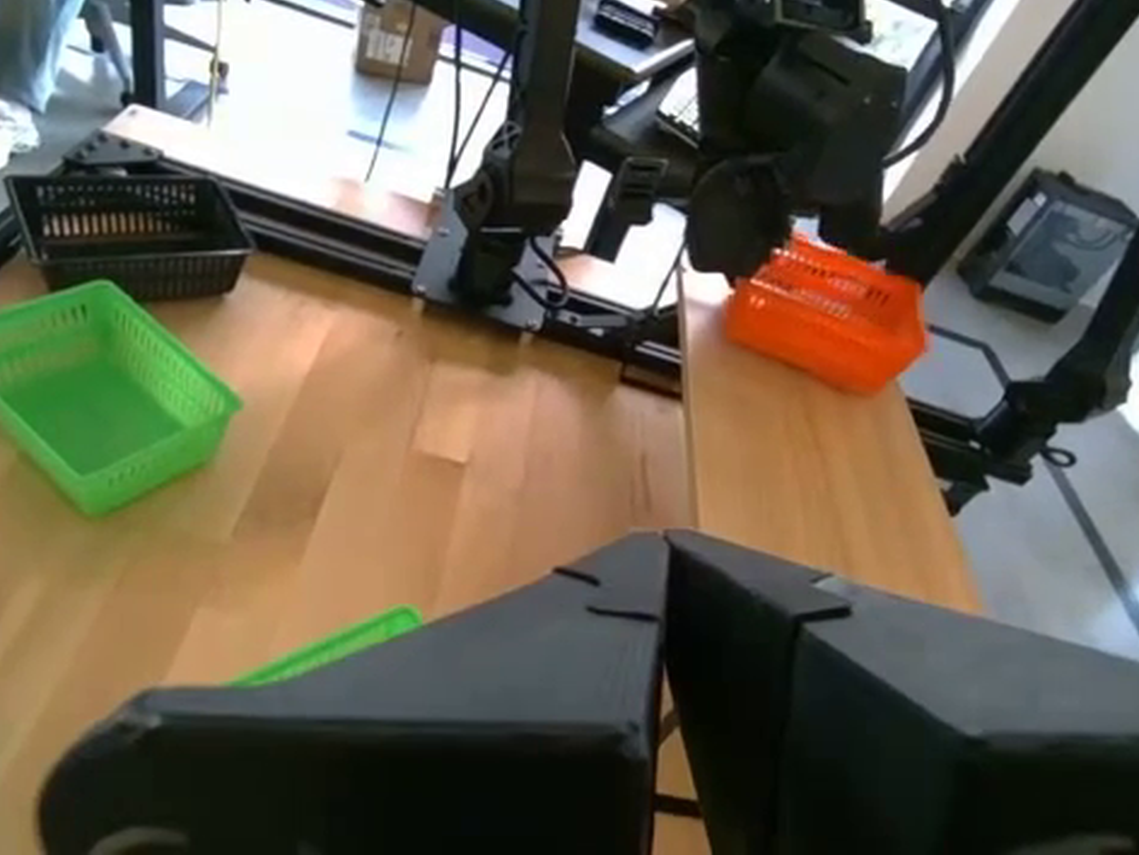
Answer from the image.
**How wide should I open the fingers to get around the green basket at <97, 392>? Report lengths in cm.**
16.1 centimetres.

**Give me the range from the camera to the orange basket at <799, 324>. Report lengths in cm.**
58.6 centimetres.

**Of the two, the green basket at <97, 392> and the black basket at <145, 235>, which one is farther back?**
The black basket.

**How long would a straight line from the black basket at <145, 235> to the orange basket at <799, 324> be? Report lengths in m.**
0.563 metres.

